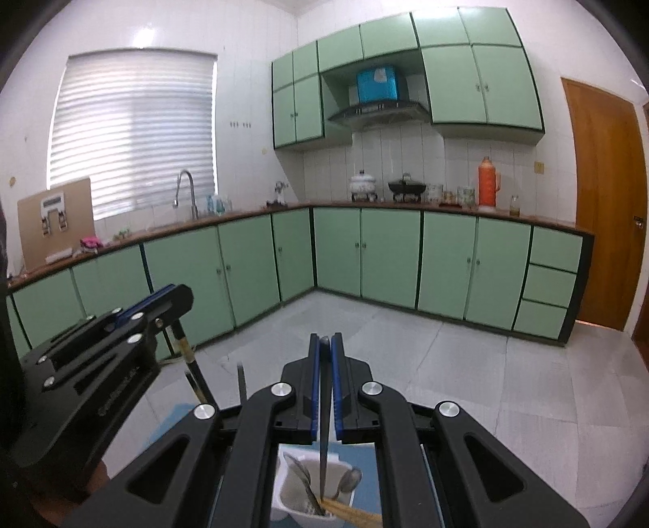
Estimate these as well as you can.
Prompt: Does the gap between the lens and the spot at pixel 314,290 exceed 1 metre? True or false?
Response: True

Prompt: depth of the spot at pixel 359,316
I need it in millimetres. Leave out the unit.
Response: 1788

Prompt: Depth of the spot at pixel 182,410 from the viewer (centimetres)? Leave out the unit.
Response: 39.7

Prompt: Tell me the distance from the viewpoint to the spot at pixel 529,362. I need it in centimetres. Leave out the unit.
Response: 103.1

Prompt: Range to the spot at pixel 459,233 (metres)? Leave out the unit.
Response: 1.358

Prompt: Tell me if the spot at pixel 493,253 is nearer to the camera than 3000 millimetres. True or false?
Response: True

